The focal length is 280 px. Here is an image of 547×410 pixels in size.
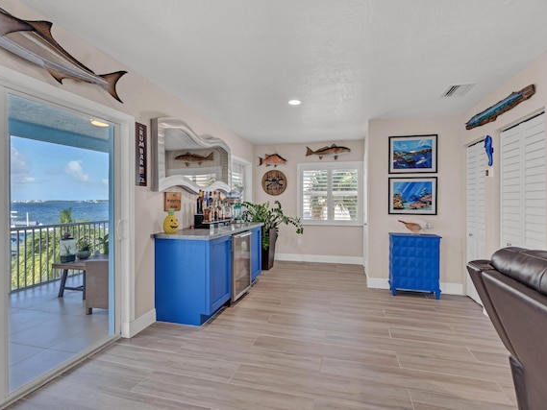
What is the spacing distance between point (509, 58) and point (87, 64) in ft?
11.2

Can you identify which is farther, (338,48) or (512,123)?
(512,123)

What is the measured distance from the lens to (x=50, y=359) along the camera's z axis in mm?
2193

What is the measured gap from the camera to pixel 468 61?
239cm

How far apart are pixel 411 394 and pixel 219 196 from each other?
336cm

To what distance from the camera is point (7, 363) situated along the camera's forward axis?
1.81 meters

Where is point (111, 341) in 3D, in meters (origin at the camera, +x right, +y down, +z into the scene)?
(-1.45, 1.23, 2.58)

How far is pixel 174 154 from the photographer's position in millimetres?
3246

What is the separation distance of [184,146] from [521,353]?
3.36m

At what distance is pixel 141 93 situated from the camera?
281 cm

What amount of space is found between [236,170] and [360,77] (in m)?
3.49

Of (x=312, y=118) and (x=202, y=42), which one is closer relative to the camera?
(x=202, y=42)

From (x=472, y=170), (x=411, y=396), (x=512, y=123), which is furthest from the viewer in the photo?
(x=472, y=170)

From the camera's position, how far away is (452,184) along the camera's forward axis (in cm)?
388

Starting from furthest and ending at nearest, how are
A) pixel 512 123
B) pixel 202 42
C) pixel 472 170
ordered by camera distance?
1. pixel 472 170
2. pixel 512 123
3. pixel 202 42

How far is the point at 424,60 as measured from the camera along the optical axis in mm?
2370

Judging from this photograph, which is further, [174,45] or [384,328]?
[384,328]

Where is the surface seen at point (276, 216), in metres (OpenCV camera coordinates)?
(0.07, 0.23, 5.72)

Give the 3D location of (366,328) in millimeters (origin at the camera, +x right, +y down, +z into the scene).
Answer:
(939, 1244, 2808)

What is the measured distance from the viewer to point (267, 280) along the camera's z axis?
14.9 ft

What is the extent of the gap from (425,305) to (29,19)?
449 cm

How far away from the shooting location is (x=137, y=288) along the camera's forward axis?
280 cm

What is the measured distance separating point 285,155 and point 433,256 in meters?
3.47
